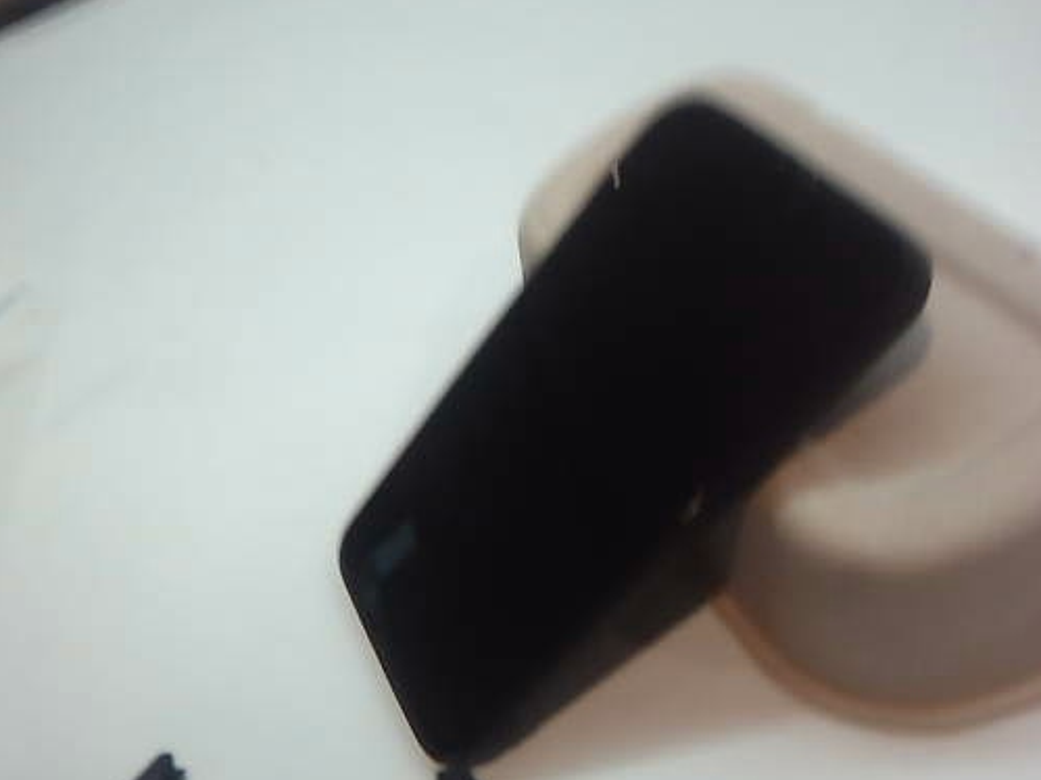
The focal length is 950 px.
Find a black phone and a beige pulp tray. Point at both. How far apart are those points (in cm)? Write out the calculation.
Black phone: at (718, 290), depth ~ 19.3 cm
Beige pulp tray: at (896, 591), depth ~ 18.0 cm
Offset across the image ~ 6.6 cm
Depth offset = 19.3 - 18.0 = 1.3 cm
Total distance = sqrt(offset across the image**2 + depth offset**2) = sqrt(6.6**2 + 1.3**2) = 6.7 cm
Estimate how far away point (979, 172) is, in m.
0.268
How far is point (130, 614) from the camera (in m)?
0.316
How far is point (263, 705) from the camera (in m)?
0.275
